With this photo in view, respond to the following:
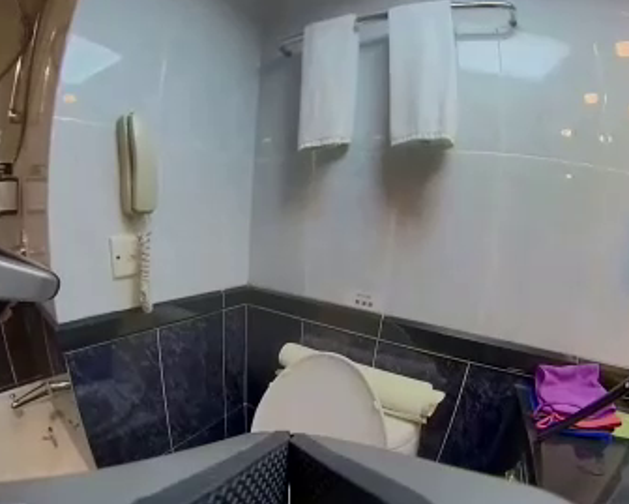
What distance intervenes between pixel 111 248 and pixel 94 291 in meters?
0.099

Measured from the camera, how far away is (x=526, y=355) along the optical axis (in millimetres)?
524

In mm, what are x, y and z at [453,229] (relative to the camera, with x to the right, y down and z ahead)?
(312, -55, 609)

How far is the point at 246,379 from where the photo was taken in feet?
3.128

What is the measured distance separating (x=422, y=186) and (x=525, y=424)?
1.757 feet

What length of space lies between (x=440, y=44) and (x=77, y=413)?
1.124 m

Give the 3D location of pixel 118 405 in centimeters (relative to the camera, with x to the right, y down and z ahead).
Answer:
(-47.7, 36.5, 53.1)

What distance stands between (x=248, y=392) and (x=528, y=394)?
891 mm

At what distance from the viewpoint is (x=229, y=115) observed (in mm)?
776

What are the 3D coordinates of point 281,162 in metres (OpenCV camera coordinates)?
(-0.095, -0.269, 0.830)

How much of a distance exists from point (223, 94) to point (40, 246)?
61.4 centimetres

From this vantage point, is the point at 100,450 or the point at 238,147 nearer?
the point at 100,450

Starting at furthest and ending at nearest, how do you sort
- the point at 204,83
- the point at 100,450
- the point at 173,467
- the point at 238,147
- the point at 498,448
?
the point at 238,147, the point at 204,83, the point at 498,448, the point at 100,450, the point at 173,467

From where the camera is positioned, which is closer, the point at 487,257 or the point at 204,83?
the point at 487,257

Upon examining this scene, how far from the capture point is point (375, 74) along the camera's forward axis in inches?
26.69

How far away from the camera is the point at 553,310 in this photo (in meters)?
0.503

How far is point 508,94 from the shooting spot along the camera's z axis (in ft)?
1.756

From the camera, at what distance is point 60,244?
428 millimetres

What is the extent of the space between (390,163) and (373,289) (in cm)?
31.1

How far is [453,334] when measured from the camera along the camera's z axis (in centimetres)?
60.8

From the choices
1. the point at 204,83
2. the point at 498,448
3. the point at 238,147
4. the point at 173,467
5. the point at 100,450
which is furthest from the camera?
the point at 238,147

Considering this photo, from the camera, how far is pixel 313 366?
0.583 m
